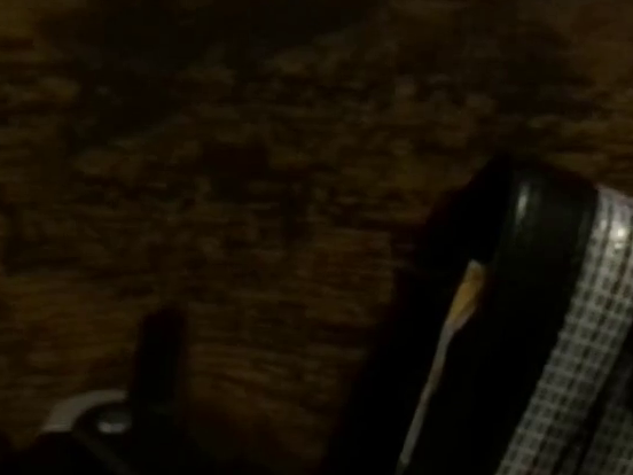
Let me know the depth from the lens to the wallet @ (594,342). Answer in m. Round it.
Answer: 0.16 m.
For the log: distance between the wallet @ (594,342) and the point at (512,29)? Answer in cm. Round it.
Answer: 6 cm.
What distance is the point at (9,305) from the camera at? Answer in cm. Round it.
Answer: 17 cm.
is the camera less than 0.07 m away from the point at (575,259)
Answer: No.
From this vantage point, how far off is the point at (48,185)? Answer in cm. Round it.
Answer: 16 cm.
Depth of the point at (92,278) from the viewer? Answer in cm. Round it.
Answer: 17 cm.
